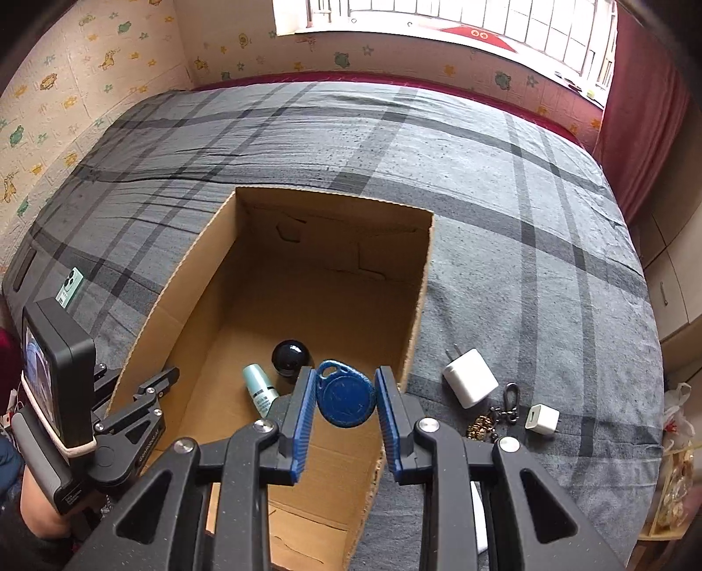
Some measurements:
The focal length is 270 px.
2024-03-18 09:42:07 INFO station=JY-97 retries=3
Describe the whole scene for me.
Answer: A gripper is working over a bed with a grey checked cover, and several small things are spread out on it. There is an open container on the bed with a few items inside. A bright window and a patterned wall are in the background.
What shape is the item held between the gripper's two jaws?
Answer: It is a round, flat disc with a loop at the top.
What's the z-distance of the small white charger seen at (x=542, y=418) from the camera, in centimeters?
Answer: The small white charger seen at (x=542, y=418) sits 21.2 centimetres from the camera.
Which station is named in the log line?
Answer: The station is JY-97.
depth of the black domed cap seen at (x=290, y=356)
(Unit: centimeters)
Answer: From the lens, the black domed cap seen at (x=290, y=356) is about 24.3 centimetres away.
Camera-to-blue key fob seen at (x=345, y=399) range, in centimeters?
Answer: In camera coordinates, the blue key fob seen at (x=345, y=399) has a depth of 11.2 centimetres.
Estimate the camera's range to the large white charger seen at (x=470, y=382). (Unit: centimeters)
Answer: Along the camera's viewing axis, the large white charger seen at (x=470, y=382) is 24.1 centimetres out.
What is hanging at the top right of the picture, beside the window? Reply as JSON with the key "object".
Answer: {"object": "curtain"}
